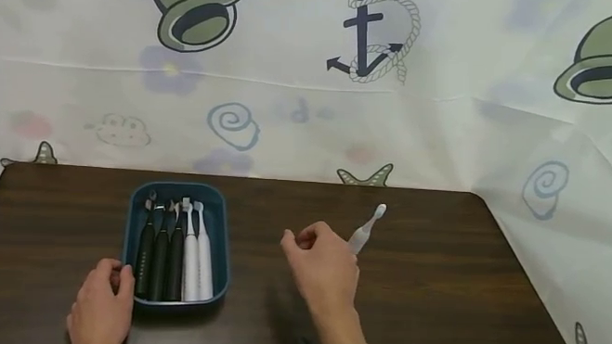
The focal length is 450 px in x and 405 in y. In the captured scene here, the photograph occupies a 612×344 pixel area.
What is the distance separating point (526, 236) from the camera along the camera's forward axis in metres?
0.94

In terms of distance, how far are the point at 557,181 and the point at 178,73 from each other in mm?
706

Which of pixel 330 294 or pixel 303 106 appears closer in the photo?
pixel 330 294

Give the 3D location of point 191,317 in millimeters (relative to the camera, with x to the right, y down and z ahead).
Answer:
(-178, 251, 697)

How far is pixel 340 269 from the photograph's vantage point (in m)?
0.59

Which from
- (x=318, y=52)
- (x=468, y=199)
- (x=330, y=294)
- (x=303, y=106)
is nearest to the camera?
(x=330, y=294)

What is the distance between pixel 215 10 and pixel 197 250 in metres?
0.43

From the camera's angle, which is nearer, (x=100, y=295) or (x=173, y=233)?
(x=100, y=295)

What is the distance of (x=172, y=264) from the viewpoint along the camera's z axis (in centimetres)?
69.7

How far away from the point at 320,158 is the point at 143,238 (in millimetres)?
394

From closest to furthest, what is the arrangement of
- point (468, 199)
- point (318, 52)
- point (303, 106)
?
point (318, 52) < point (303, 106) < point (468, 199)

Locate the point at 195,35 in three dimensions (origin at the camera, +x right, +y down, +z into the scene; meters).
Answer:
(-0.164, -0.227, 0.640)

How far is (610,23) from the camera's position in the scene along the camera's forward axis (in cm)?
75.6

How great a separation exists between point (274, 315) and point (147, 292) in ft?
0.67

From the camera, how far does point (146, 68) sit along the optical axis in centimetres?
68.1

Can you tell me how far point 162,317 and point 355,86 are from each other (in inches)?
20.34

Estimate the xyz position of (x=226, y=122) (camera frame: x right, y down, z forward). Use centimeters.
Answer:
(-14.5, -10.1, 80.1)

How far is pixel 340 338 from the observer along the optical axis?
0.54 m

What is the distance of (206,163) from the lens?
0.89 m

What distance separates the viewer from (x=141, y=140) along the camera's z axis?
0.80 m

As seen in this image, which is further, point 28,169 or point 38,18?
point 28,169

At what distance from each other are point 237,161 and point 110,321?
1.409ft

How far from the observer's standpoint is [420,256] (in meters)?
0.95
